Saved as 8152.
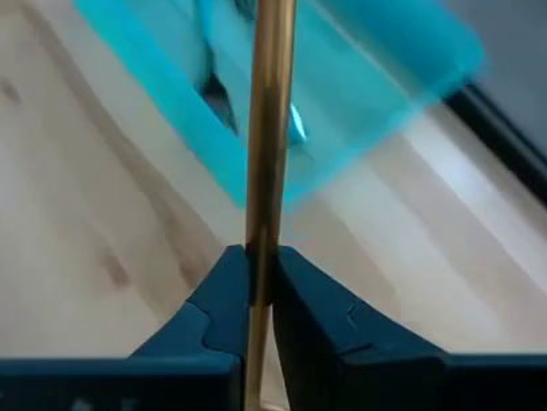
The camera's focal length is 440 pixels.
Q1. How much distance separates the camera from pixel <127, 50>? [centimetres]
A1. 27.5 cm or so.

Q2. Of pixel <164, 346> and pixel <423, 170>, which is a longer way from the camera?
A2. My answer is pixel <423, 170>.

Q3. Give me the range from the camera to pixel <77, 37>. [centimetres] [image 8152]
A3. 29.9 cm from the camera.

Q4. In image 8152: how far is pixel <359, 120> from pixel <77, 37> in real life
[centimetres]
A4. It's about 21.5 cm.

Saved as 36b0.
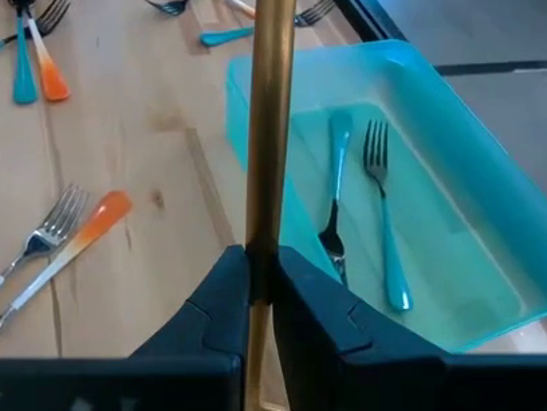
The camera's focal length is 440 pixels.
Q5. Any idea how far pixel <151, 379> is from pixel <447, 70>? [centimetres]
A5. Approximately 229.3 cm.

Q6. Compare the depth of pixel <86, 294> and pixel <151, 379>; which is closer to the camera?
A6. Looks like pixel <151, 379>.

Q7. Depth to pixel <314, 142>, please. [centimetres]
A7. The camera is 40.2 cm from pixel <314, 142>.

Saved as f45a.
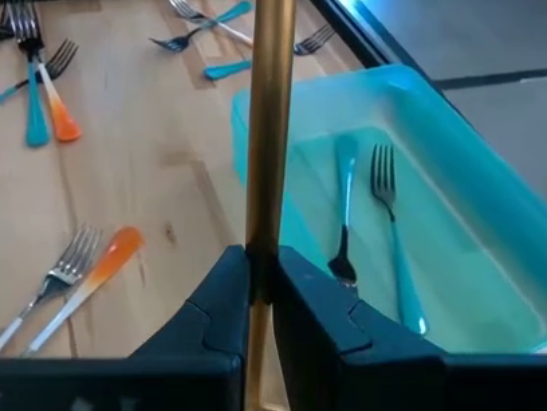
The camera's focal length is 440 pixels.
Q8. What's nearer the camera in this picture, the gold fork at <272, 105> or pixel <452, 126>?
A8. The gold fork at <272, 105> is closer.

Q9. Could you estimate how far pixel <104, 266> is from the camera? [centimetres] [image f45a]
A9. About 30.9 cm.

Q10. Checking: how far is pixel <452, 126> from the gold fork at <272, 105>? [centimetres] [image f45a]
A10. About 34.5 cm.

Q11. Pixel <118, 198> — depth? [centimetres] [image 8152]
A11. Close to 26.0 cm.

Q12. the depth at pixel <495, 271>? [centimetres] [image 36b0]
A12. It's about 36.8 cm away.

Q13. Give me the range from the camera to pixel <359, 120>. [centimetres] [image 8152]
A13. 32.8 cm or so.

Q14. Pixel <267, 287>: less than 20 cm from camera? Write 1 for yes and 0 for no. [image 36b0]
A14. 1

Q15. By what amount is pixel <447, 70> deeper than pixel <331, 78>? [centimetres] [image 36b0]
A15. Estimated 168.2 cm.

